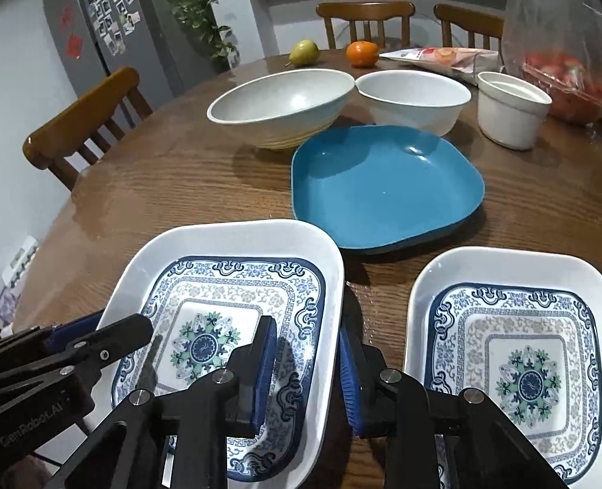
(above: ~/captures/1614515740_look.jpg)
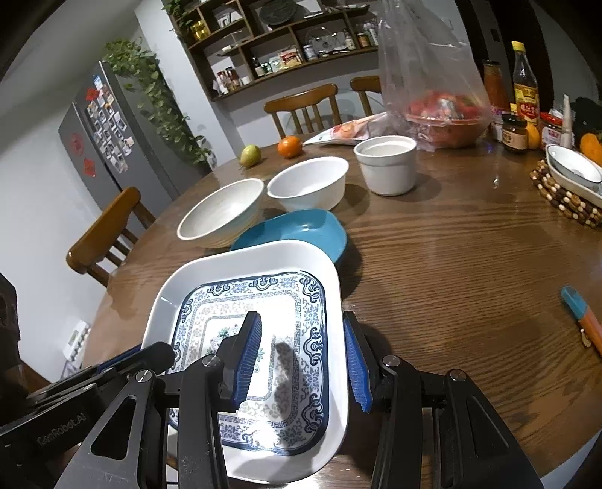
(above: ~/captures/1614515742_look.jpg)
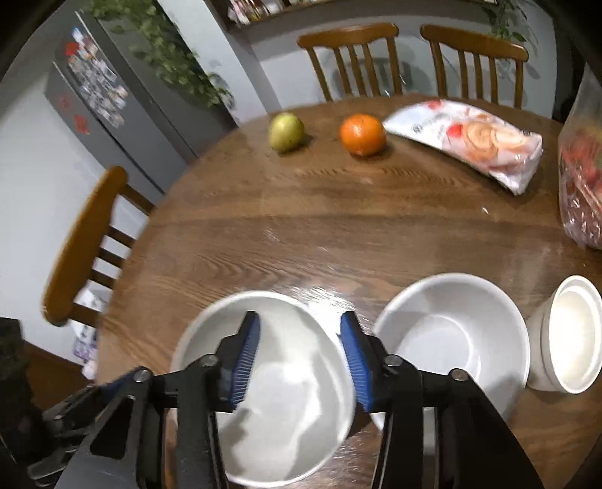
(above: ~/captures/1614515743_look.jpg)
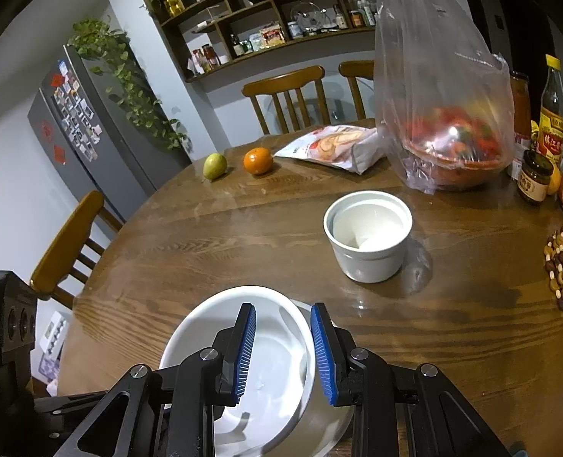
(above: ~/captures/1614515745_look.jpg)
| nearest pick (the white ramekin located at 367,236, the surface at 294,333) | The surface at 294,333 |
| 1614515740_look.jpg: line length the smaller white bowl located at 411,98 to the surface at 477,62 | 18.4 centimetres |
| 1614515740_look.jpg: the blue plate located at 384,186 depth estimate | 19.8 centimetres |
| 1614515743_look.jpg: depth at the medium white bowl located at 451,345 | 13.9 centimetres |
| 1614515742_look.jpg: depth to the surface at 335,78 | 109.2 centimetres |
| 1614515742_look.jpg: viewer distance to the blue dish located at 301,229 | 28.5 centimetres |
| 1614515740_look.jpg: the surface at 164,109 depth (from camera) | 51.0 centimetres |
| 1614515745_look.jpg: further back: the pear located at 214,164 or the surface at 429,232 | The pear located at 214,164 |
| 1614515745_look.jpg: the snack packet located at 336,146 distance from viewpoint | 35.9 centimetres |
